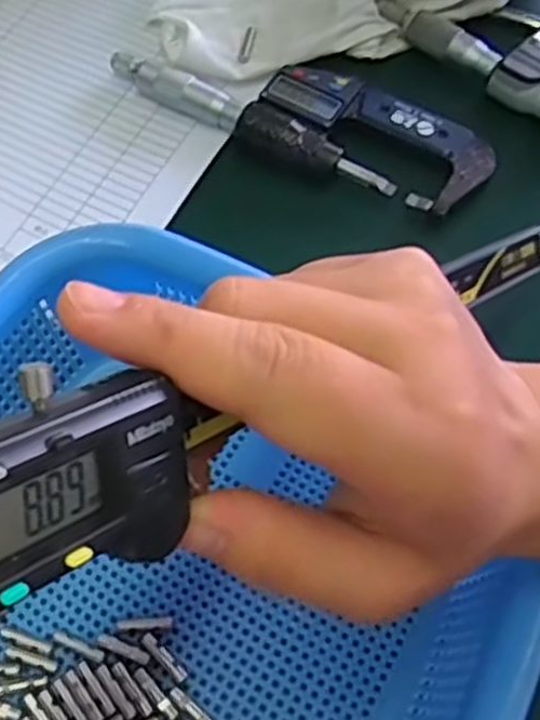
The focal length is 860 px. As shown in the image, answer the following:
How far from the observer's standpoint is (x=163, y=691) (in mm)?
305

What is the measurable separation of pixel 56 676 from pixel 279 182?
23.0cm

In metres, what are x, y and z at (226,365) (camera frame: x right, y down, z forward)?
(-0.009, 0.001, 0.168)

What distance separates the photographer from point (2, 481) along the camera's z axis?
0.455ft

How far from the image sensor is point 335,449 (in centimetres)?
17.3

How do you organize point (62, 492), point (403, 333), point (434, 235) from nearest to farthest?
point (62, 492), point (403, 333), point (434, 235)

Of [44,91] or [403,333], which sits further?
[44,91]

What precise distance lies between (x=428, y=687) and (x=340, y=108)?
0.244 metres

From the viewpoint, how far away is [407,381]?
177 millimetres

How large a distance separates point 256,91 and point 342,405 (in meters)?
0.270

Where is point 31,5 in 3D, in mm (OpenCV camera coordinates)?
(-129, -192, 440)

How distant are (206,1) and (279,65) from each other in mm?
58

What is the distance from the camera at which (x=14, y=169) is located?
0.400 m

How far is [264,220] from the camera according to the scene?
0.410m

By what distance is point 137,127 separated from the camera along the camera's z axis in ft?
1.343

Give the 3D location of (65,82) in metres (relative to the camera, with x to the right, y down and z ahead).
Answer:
(-0.105, -0.142, 0.421)

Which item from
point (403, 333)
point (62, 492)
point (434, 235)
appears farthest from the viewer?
point (434, 235)

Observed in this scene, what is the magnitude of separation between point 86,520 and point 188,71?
30.0cm

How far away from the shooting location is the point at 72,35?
0.432 meters

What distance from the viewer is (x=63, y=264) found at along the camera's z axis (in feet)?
0.986

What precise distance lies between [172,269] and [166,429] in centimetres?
14.3

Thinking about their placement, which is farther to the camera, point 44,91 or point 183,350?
point 44,91
